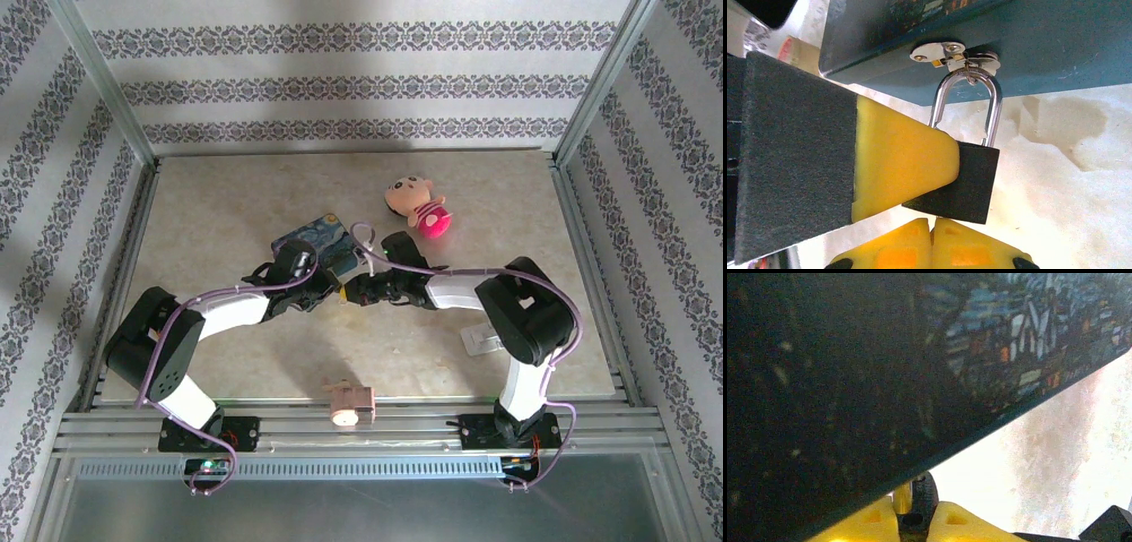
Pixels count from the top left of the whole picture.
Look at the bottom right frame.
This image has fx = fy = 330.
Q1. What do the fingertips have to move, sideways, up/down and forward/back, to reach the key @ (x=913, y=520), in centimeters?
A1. The arm brings its fingertips to the key @ (x=913, y=520) by translating the gripper 0.0 centimetres left, 0.7 centimetres up and 0.6 centimetres back.

